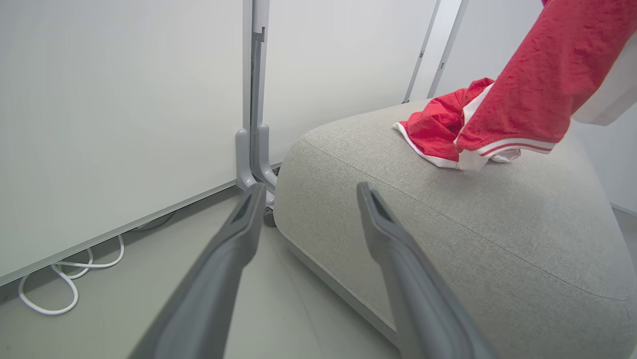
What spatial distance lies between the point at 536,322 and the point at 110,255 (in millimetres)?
799

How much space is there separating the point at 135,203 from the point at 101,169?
0.110m

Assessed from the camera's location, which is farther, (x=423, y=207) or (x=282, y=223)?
(x=282, y=223)

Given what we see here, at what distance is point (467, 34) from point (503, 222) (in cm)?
125.6

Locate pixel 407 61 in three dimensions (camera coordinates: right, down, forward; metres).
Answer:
(0.466, -0.584, 1.253)

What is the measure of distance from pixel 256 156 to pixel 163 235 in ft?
1.113

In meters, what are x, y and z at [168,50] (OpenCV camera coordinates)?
(-0.296, -0.244, 0.469)

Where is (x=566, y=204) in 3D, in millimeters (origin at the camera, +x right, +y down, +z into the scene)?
(364, 46, 340)

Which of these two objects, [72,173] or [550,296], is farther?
[72,173]

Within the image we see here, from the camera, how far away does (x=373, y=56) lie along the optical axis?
3.319 feet

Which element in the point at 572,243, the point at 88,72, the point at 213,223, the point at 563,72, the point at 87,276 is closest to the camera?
the point at 563,72

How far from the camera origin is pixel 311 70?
0.798 metres

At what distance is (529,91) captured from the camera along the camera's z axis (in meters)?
0.256

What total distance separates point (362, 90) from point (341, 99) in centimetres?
14.3

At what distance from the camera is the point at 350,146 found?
0.436m

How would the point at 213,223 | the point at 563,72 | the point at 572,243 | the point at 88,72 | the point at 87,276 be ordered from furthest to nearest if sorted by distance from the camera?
the point at 213,223
the point at 87,276
the point at 88,72
the point at 572,243
the point at 563,72

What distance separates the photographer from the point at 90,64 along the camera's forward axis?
1.266 feet

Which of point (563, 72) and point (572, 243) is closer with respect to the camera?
point (563, 72)

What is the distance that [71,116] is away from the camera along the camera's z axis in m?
0.395

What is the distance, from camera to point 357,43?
89.7 centimetres

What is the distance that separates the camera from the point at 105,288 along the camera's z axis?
1.622 ft

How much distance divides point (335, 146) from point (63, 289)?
0.634 metres

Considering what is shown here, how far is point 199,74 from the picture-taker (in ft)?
1.758
